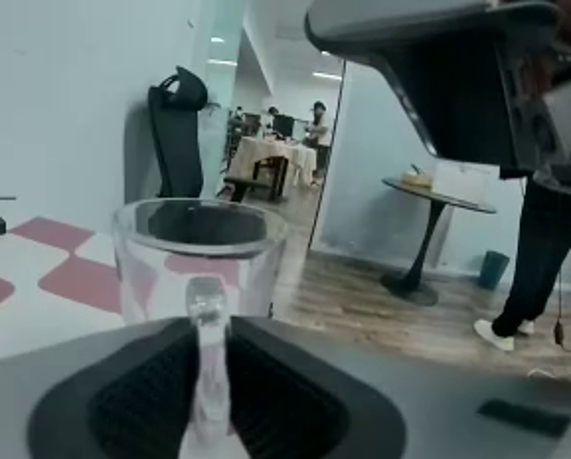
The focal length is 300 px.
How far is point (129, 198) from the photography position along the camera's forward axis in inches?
41.47

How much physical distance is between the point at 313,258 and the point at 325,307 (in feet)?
2.056

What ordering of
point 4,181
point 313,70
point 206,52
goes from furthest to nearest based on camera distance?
1. point 313,70
2. point 206,52
3. point 4,181

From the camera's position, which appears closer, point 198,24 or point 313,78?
point 198,24

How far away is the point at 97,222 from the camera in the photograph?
2.866 ft

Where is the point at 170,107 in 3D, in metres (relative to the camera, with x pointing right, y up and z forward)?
(-0.437, 0.475, 1.029)

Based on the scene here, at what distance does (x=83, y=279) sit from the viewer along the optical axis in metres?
0.220

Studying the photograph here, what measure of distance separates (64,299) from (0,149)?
522 mm

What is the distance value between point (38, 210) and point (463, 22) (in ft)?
2.776

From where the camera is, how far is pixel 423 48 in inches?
4.75

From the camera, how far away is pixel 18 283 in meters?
0.179

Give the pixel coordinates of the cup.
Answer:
(196, 244)

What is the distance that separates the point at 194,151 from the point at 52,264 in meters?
1.150

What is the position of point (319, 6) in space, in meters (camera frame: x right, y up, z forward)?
(0.021, 0.100, 0.116)

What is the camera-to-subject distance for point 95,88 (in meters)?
0.677

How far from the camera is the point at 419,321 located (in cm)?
177.4

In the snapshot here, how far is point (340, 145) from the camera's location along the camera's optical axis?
2209 millimetres

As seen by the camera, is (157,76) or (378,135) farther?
(378,135)
